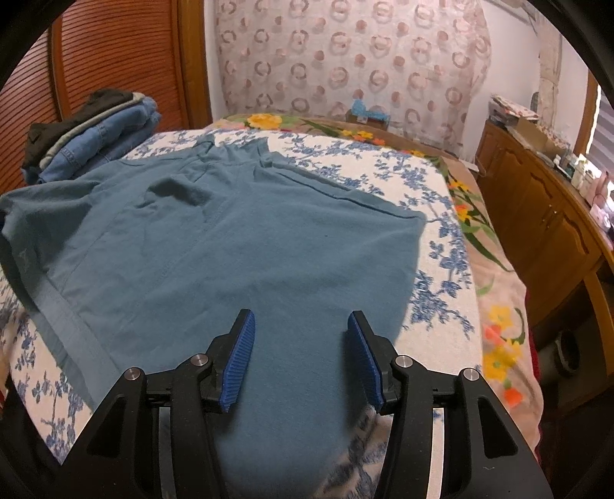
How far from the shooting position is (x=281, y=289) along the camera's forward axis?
14.5 centimetres

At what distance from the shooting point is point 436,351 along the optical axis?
0.121m

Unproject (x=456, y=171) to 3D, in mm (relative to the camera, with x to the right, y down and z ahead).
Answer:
(762, -407, 920)

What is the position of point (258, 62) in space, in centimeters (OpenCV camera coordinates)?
(-36.8, -166.3, 152.6)

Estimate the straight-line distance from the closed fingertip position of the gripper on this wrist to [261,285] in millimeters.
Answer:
35

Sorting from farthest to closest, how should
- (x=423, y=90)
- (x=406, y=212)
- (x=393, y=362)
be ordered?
(x=423, y=90), (x=406, y=212), (x=393, y=362)

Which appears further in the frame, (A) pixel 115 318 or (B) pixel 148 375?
(A) pixel 115 318

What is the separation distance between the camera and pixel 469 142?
145.9 cm

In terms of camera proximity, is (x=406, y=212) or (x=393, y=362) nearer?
(x=393, y=362)

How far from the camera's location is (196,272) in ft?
0.493

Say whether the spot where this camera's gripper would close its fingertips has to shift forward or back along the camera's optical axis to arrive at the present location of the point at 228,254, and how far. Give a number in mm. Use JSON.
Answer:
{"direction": "forward", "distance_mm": 33}

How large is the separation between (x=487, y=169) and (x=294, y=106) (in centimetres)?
170.4

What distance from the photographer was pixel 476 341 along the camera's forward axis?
0.121m

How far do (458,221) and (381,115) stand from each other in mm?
1776

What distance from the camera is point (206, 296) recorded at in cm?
13.7

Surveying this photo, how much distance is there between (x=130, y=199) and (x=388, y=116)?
1962 mm

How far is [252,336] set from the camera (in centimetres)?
11.8

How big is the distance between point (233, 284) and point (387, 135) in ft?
4.278

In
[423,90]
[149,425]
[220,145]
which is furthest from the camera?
[423,90]

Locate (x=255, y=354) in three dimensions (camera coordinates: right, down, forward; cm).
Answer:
(-2.5, 5.4, 11.8)

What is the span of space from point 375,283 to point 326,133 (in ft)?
3.699

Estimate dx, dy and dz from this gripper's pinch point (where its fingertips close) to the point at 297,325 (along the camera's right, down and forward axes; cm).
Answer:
(-0.3, 0.4, 0.2)

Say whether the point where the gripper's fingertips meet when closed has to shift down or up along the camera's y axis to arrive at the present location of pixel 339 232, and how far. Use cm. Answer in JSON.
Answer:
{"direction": "up", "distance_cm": 5.4}

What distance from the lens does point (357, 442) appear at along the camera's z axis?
89mm

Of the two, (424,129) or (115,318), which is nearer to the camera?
(115,318)

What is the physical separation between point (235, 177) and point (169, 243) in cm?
10.7

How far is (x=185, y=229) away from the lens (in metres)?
0.177
